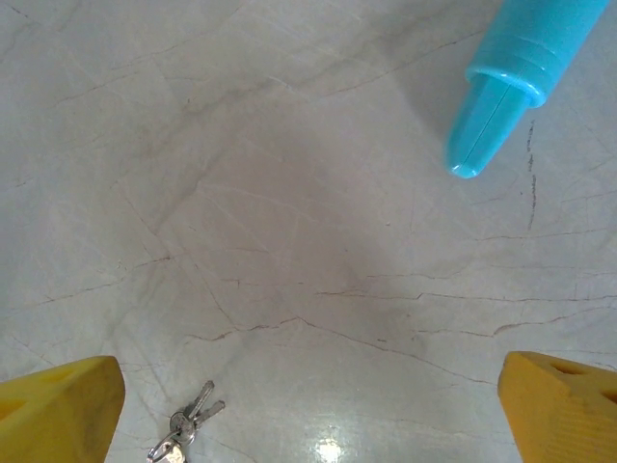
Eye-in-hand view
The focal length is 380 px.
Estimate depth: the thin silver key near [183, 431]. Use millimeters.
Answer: 212 mm
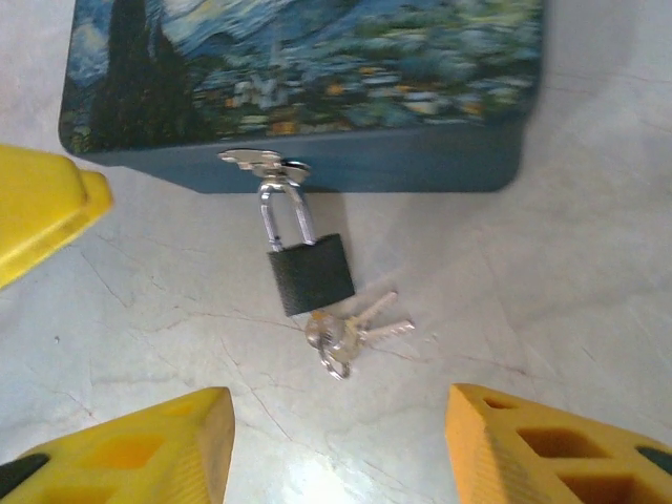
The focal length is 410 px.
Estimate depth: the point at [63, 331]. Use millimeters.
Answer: 259 mm
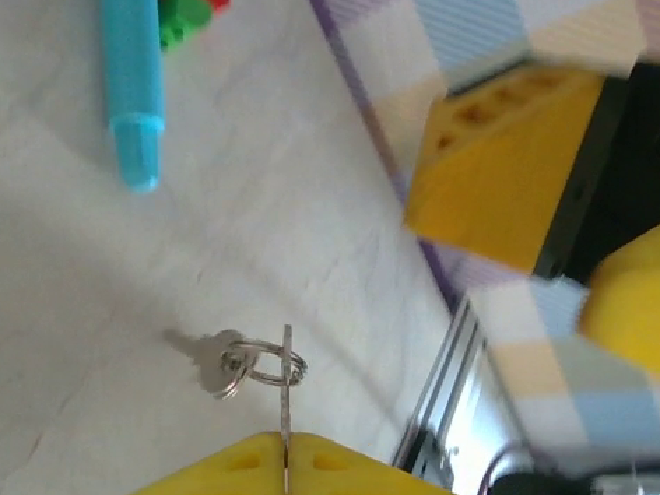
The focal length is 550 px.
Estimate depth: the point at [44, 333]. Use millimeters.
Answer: 253 mm
